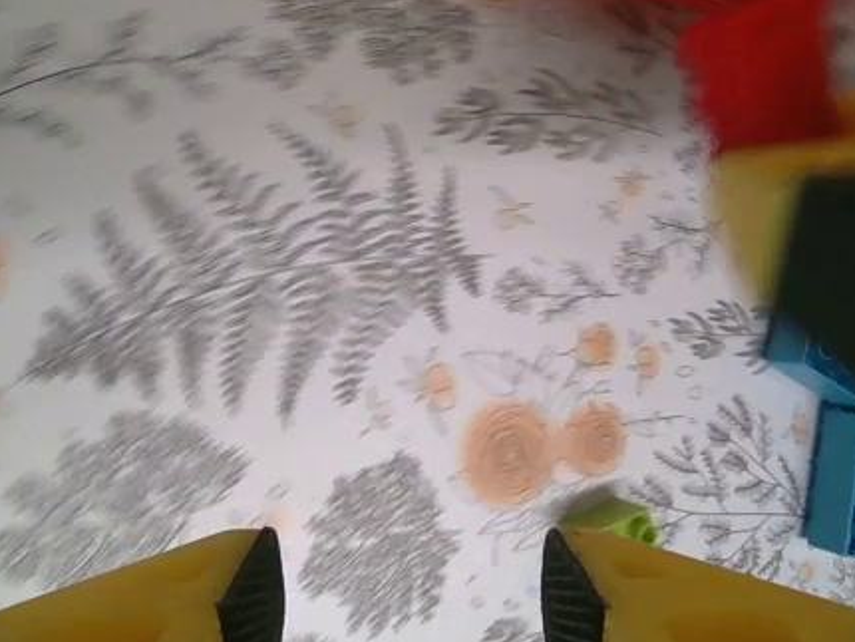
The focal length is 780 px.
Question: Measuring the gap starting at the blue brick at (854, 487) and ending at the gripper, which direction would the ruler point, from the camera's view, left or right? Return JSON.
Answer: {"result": "left"}

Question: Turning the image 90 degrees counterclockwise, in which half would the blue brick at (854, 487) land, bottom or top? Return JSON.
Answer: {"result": "top"}

